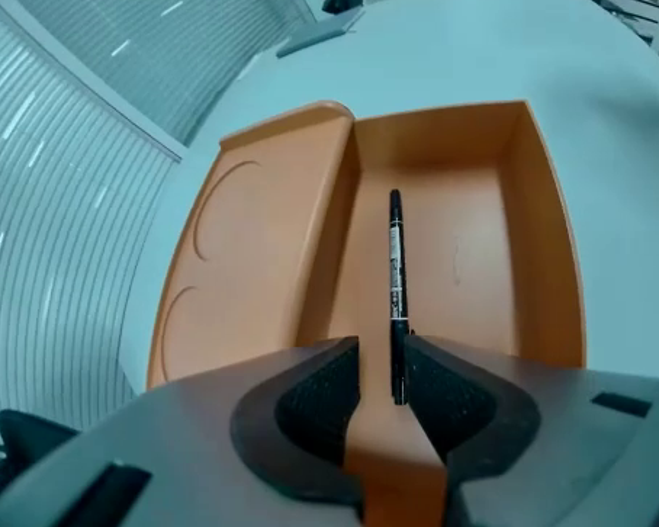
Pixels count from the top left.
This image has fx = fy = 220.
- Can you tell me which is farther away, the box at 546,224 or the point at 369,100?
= point at 369,100
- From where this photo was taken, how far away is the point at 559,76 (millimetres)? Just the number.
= 97
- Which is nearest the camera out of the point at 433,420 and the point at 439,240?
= point at 433,420
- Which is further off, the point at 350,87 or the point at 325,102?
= point at 350,87
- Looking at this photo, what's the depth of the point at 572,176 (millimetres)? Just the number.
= 91
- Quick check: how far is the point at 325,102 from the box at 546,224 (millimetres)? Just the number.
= 151
